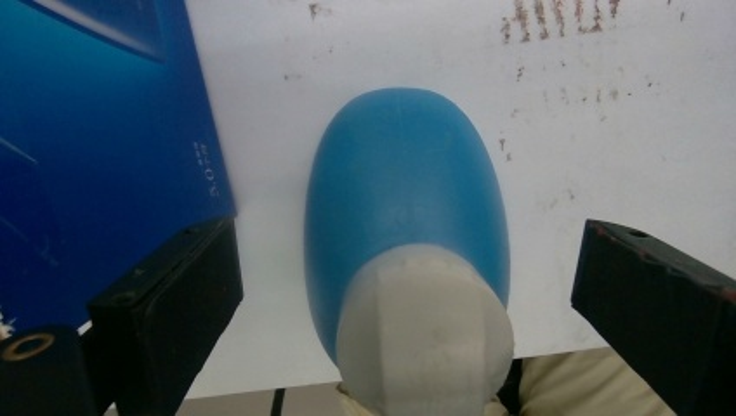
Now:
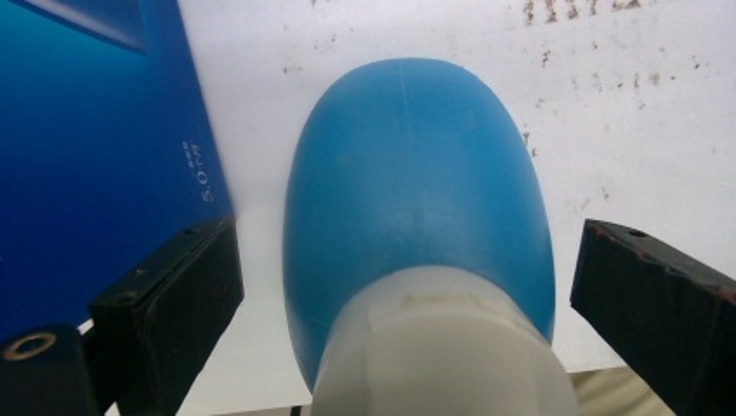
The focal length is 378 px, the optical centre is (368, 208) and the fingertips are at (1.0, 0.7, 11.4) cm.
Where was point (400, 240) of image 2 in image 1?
[398, 226]
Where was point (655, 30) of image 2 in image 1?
[614, 52]
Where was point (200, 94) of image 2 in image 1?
[206, 96]
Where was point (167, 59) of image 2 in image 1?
[180, 68]
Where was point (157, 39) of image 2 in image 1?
[173, 51]
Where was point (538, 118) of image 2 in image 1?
[513, 126]
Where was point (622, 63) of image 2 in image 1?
[586, 80]
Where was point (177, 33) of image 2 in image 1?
[187, 42]
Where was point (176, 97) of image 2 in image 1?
[187, 101]
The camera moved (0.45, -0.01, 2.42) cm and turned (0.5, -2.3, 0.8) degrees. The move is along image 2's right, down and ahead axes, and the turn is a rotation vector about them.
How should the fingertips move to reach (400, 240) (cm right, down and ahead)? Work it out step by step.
Same point in image 1: (398, 226)
Lens distortion: small, but the point shifts too little to triangulate reliably
Depth by eye ~ 7.4 cm
Right of the camera = (x - centre x) * depth / focal length = (400 - 368) * 7.4 / 378 = 0.6 cm
Down from the camera = (y - centre y) * depth / focal length = (240 - 208) * 7.4 / 378 = 0.6 cm
From the fingertips = (right, down, depth) - fingertips = (0.6, 0.6, 7.4) - (1.0, 0.7, 11.4) = (-0.4, -0.1, -4.0) cm
Between the fingers? maybe
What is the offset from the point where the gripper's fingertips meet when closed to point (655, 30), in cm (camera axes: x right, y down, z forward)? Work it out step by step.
Same point in image 1: (614, 52)
Lens distortion: small
Corrected for the turn = (614, 52) rotated by (-0.5, 2.3, -0.8) degrees = (633, 48)
Parallax in x = 633 - 655 = -22 px
Pixels from centre = 633 - 368 = 265 px
Depth = (focal length * move right - pixels from centre * move ahead) / parallax = (378 * 0.45 - 265 * 2.42) / (-22) = (170.1 - 641.3) / (-22) = -471.2 / (-22) = 21.4 cm
Right of the camera ~ 16.4 cm
Down from the camera ~ -10.2 cm
From the fingertips = (right, down, depth) - fingertips = (16.4, -10.2, 21.4) - (1.0, 0.7, 11.4) = (15.4, -10.9, 10.0) cm
Between the fingers? no
